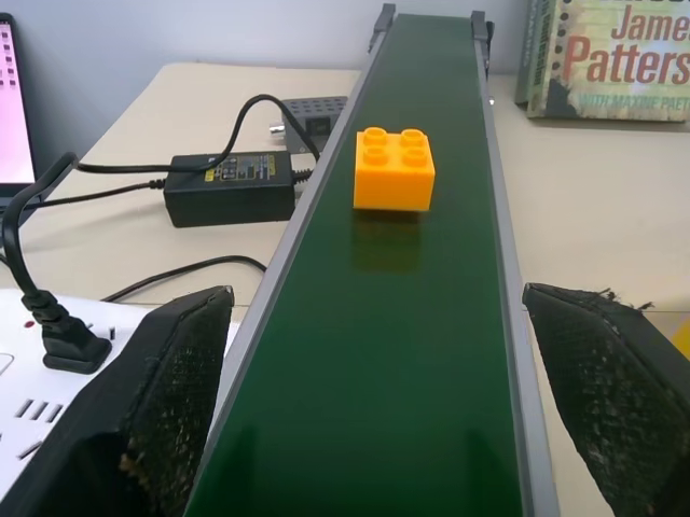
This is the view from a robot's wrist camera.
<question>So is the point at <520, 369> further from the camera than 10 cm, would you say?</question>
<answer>yes</answer>
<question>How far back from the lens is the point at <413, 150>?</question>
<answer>About 17.9 cm.</answer>
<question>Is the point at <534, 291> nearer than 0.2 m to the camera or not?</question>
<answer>yes</answer>
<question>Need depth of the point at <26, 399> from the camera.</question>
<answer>18.2 cm, roughly.</answer>
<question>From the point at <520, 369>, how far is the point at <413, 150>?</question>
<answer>Close to 9.6 cm.</answer>
